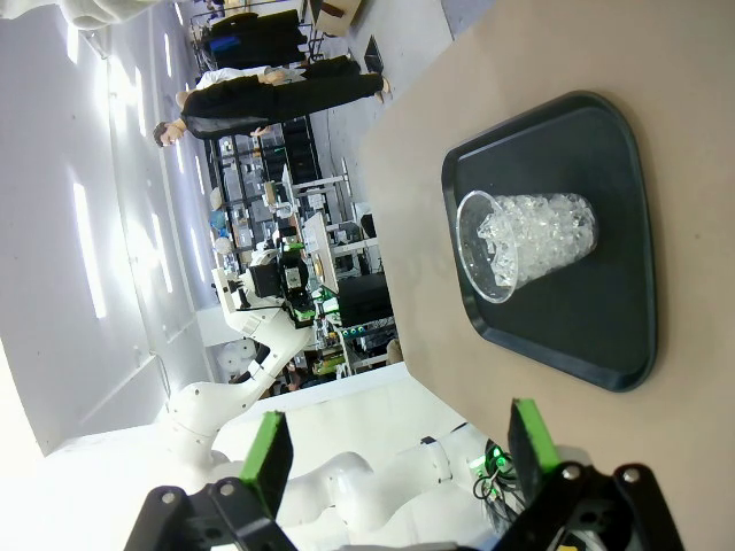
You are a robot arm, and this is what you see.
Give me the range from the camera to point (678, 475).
28.2cm
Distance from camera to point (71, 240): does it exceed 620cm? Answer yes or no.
no
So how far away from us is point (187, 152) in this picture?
523.3cm
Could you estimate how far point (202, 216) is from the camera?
535.7cm
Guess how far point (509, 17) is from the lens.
36.8cm
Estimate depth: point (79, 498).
97.8cm
